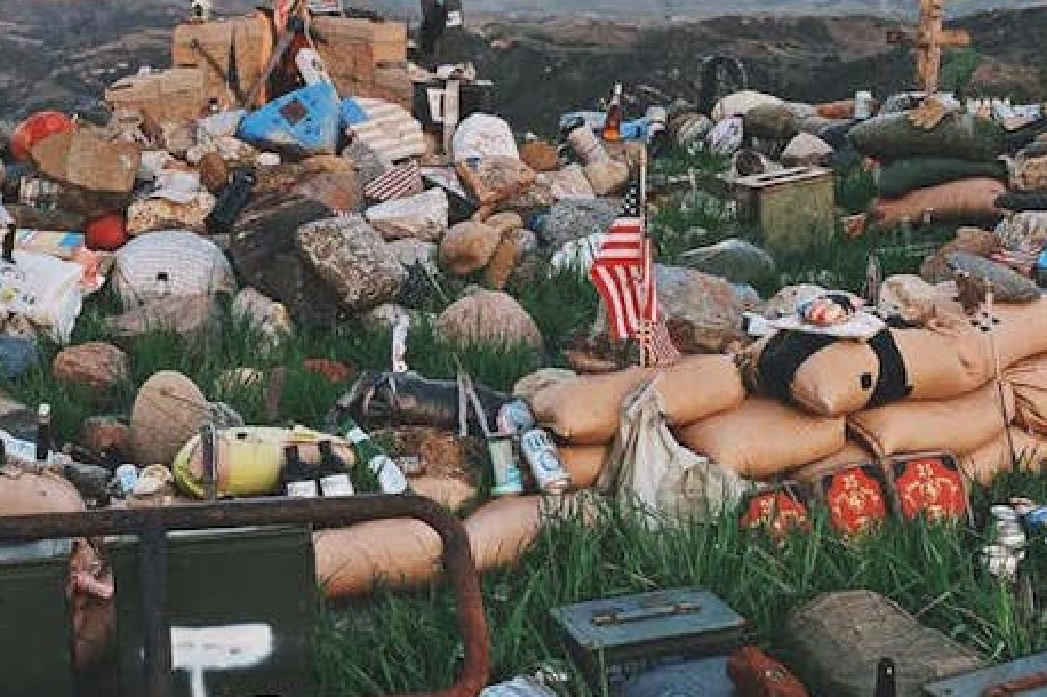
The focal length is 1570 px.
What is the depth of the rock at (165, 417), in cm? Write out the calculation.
Endpoints: (168, 370), (168, 466)
Physical span ≈ 33.3 cm
Apparent span = 466 - 370 = 96 px
Distance from the camera = focal length * physical span / apparent span = 1570 * 33.3 / 96 = 544.6 cm
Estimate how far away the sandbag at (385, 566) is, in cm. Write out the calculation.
Endpoints: (315, 568), (441, 548)
Physical span ≈ 38.0 cm
Apparent span = sqrt((441 - 315)^2 + (568 - 548)^2) = 128 px
Distance from the camera = focal length * physical span / apparent span = 1570 * 38.0 / 128 = 466.1 cm
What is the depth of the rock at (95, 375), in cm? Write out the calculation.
Endpoints: (51, 371), (129, 371)
Physical span ≈ 30.6 cm
Apparent span = 129 - 51 = 78 px
Distance from the camera = focal length * physical span / apparent span = 1570 * 30.6 / 78 = 615.9 cm
